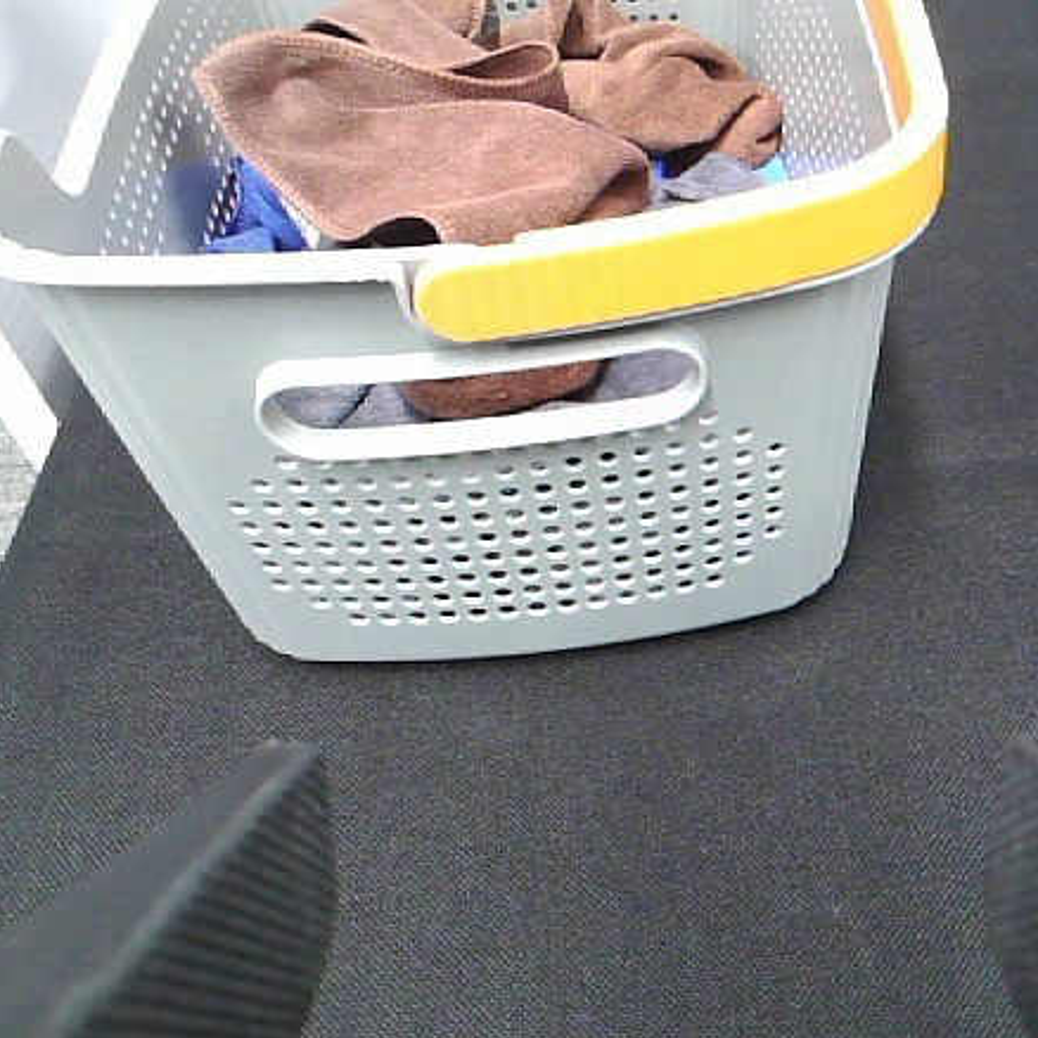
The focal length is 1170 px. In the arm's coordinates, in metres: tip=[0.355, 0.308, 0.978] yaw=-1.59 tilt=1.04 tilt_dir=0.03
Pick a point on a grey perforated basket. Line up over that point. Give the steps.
Grey perforated basket: at (569, 510)
Spot straight below the gripper: below the image
Offset right in the image ~ -0.036 m
Offset up in the image ~ 0.175 m
Image right, in the arm's axes = (cos(yaw), sin(yaw)) = (cos(-1.59), sin(-1.59)) = (-0.019, -1.000)
Image up, in the arm's axes = (-sin(yaw), cos(yaw)) = (1.000, -0.019)
Move = offset right * image right + offset up * image up = -0.036 * (-0.019, -1.000) + 0.175 * (1.000, -0.019) = (0.176, 0.033) m
New position = tip + move = (0.355, 0.308) + (0.176, 0.033) = (0.531, 0.341) m
Distance to move = sqrt(0.176**2 + 0.033**2) = 0.179 m
Lined up before moving (within 0.02 m)? 0.179 >= 0.02, so no
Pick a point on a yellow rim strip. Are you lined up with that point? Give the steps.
Yellow rim strip: at (686, 247)
Spot straight below the gripper: below the image
Offset right in the image ~ 0.004 m
Offset up in the image ~ 0.174 m
Image right, in the arm's axes = (cos(yaw), sin(yaw)) = (cos(-1.59), sin(-1.59)) = (-0.019, -1.000)
Image up, in the arm's axes = (-sin(yaw), cos(yaw)) = (1.000, -0.019)
Move = offset right * image right + offset up * image up = 0.004 * (-0.019, -1.000) + 0.174 * (1.000, -0.019) = (0.174, -0.007) m
New position = tip + move = (0.355, 0.308) + (0.174, -0.007) = (0.529, 0.301) m
Distance to move = sqrt(0.174**2 + (-0.007)**2) = 0.174 m
Lined up (within 0.02 m)? 0.174 >= 0.02, so no
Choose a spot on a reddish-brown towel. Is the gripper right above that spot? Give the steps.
Reddish-brown towel: at (437, 131)
Spot straight below the gripper: below the image
Offset right in the image ~ -0.092 m
Offset up in the image ~ 0.342 m
Image right, in the arm's axes = (cos(yaw), sin(yaw)) = (cos(-1.59), sin(-1.59)) = (-0.019, -1.000)
Image up, in the arm's axes = (-sin(yaw), cos(yaw)) = (1.000, -0.019)
Move = offset right * image right + offset up * image up = -0.092 * (-0.019, -1.000) + 0.342 * (1.000, -0.019) = (0.344, 0.086) m
New position = tip + move = (0.355, 0.308) + (0.344, 0.086) = (0.699, 0.394) m
Distance to move = sqrt(0.344**2 + 0.086**2) = 0.355 m
Lined up (within 0.02 m)? 0.355 >= 0.02, so no
